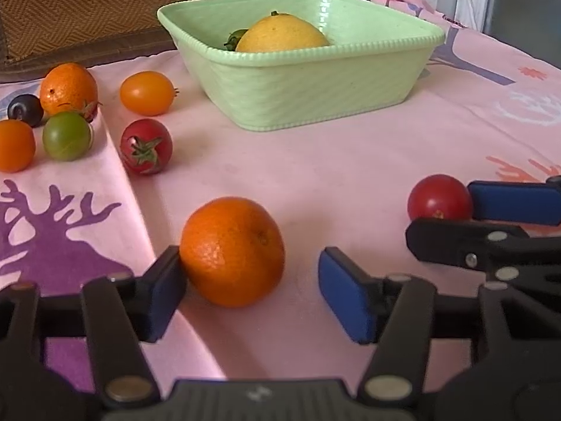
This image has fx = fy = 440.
1. If I put my fingers on the right side of the orange tomato at pixel 9,146, from the camera's view, are they between the orange tomato at pixel 9,146 and the stemmed red tomato at pixel 146,146?
yes
2. Would the stemmed red tomato at pixel 146,146 have to shift left in the image to move horizontally toward the orange tomato at pixel 9,146?
yes
3. Would the mandarin at pixel 67,89 be right of centre in a horizontally flipped copy of this image?
yes
4. Imagine arms parked at each side of the frame. Which arm, left or right, would need to stretch more to reach the mandarin at pixel 67,89?
right
